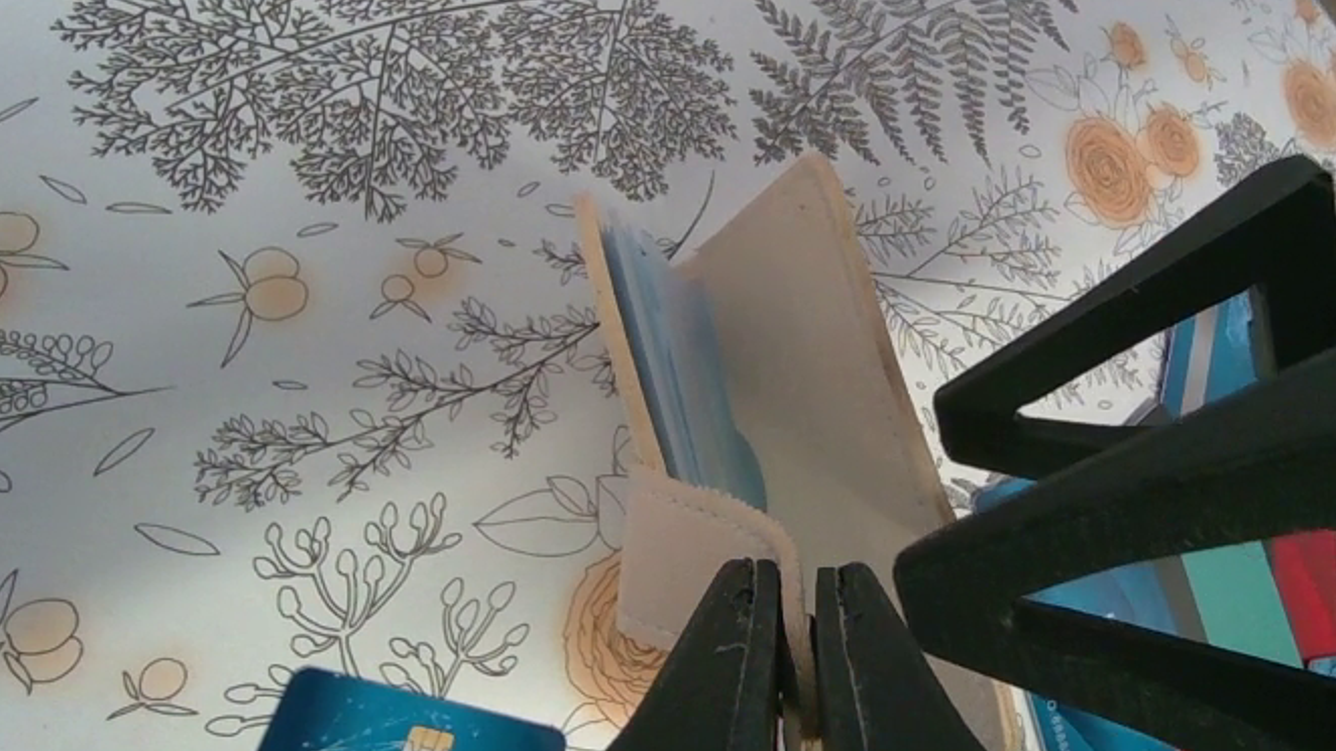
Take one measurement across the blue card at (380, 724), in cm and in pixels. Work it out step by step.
Actual span ≈ 4.8 cm
Endpoints: (271, 724), (541, 724)
Apparent span = 541 - 271 = 270 px
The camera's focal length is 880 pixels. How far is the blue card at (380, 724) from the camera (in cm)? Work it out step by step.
Depth = focal length * actual span / apparent span = 880 * 4.8 / 270 = 15.6 cm
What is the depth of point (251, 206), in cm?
17.5
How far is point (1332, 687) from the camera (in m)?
0.11
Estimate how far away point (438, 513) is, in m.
0.18
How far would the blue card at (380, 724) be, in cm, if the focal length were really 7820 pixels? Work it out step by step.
Depth = focal length * actual span / apparent span = 7820 * 4.8 / 270 = 139.0 cm
